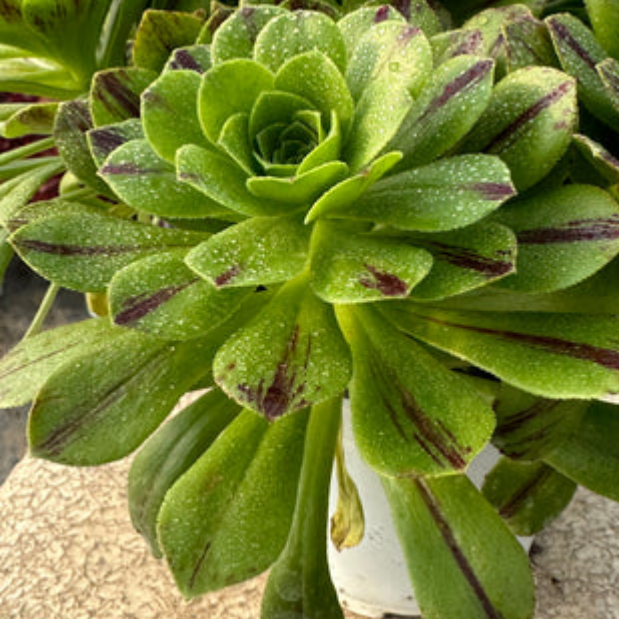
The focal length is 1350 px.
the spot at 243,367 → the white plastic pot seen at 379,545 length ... 198 mm.
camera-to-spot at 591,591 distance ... 685 mm.
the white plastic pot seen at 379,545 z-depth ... 612 mm.
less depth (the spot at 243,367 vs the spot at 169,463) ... The spot at 243,367.
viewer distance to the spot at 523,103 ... 466 mm.
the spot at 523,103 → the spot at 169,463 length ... 201 mm.
